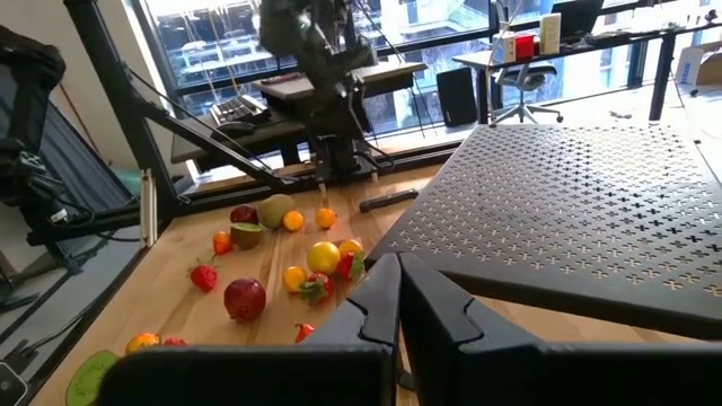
Compute the norm of the vector from the point at (482, 324) to the point at (601, 169). In inches, please.
~12.3 inches
How far from the camera would you say the point at (601, 169) is in inches?
~12.4 inches
Distance between the point at (522, 283) and the point at (617, 277) please
In inches, please.
~1.9 inches
Find which of the point at (482, 324) and the point at (617, 277) lies farther from the camera.
the point at (617, 277)
Which one is closer to the lens, the point at (522, 283) or the point at (89, 288), in this image?
the point at (522, 283)
Please identify which of the point at (694, 254) and the point at (482, 151) is nearest the camera.
the point at (694, 254)
Length of the straight line joining the point at (89, 288) and the point at (482, 151) in inches?
~106.7 inches
